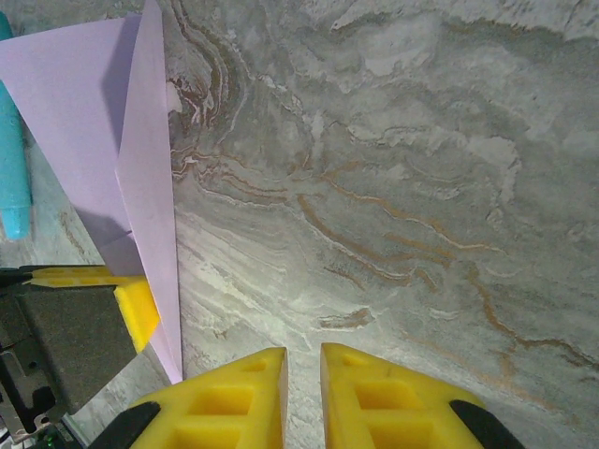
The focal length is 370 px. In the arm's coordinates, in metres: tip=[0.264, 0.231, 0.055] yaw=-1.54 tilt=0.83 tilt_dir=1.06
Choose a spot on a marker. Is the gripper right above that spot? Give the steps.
Marker: at (15, 194)
Where the gripper would land: (385, 324)
Gap right in the picture: about -0.426 m
Gap up in the picture: about 0.058 m
Picture right, in the arm's axes = (cos(yaw), sin(yaw)) = (cos(-1.54), sin(-1.54)) = (0.031, -1.000)
Picture up, in the arm's axes = (-sin(yaw), cos(yaw)) = (1.000, 0.031)
Move = gap right * picture right + gap up * picture up = -0.426 * (0.031, -1.000) + 0.058 * (1.000, 0.031) = (0.045, 0.428) m
Target = tip + move = (0.264, 0.231) + (0.045, 0.428) = (0.309, 0.659) m
Distance to move = sqrt(0.045^2 + 0.428^2) = 0.430 m
Lined up (within 0.02 m)? 0.430 >= 0.02, so no
